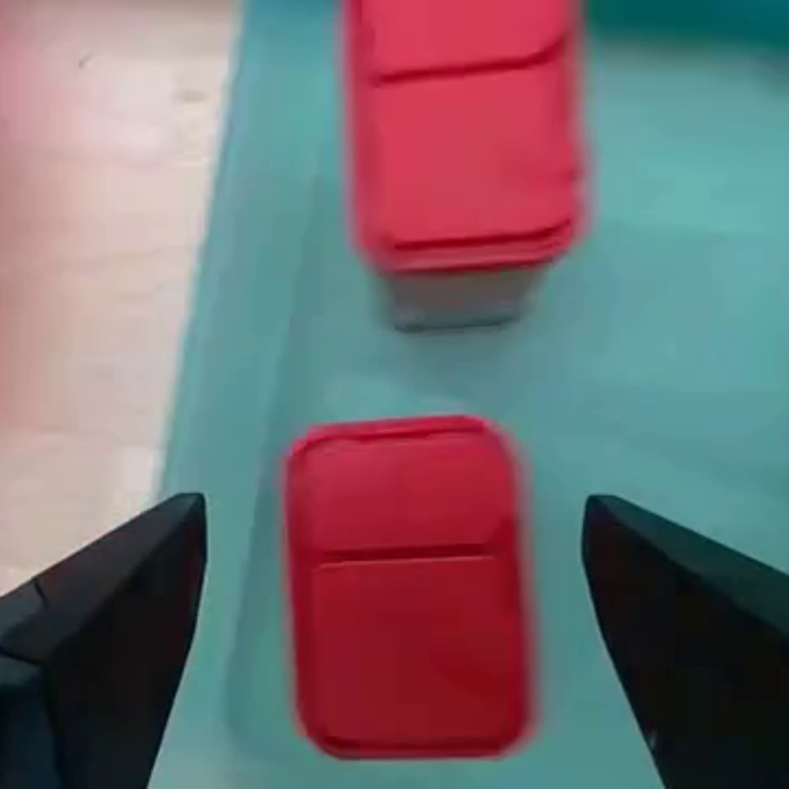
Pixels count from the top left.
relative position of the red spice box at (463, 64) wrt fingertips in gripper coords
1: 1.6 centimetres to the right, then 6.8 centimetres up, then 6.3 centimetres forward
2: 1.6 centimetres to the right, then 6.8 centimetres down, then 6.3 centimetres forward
1
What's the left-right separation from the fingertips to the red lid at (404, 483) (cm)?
0.4 centimetres to the right
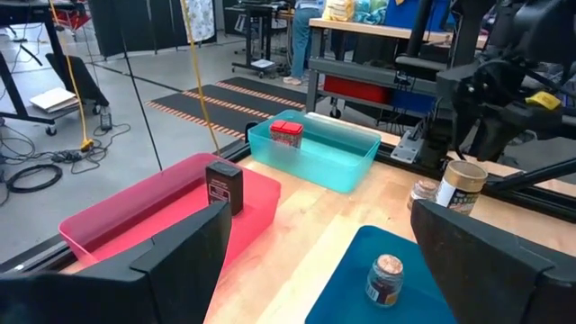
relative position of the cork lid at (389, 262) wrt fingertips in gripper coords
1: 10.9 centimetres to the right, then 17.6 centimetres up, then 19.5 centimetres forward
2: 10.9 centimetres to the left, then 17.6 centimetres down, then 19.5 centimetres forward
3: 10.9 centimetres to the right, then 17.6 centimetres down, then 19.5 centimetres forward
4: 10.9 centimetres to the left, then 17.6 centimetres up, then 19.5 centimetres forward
3
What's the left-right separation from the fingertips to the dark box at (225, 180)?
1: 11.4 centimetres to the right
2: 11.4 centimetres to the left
2
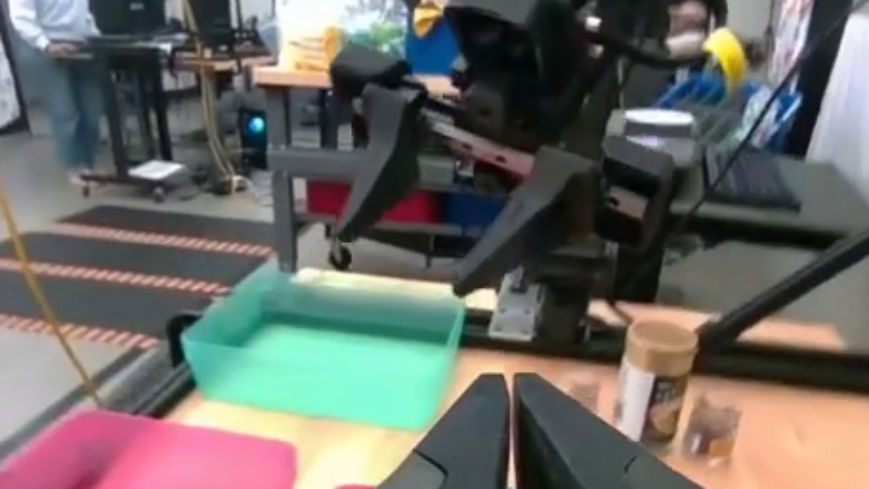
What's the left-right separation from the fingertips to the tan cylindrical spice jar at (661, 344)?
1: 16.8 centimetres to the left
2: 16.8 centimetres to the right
2
